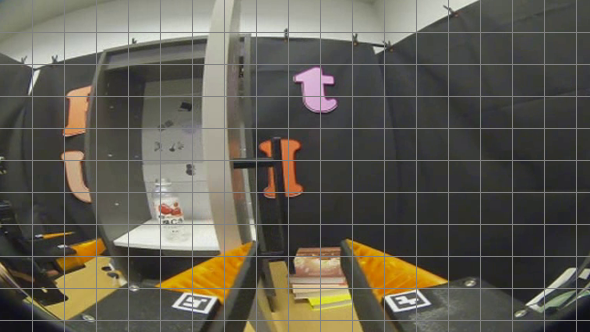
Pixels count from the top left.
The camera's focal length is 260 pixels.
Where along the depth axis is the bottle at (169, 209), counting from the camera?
approx. 55.3cm

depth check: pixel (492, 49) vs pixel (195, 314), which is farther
pixel (492, 49)

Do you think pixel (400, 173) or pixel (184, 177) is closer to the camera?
pixel (184, 177)

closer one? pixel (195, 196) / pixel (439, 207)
pixel (195, 196)

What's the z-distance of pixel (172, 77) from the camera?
approx. 76.0cm

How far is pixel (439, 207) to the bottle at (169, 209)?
approx. 106.1cm

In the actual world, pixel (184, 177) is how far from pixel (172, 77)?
approx. 41.2cm

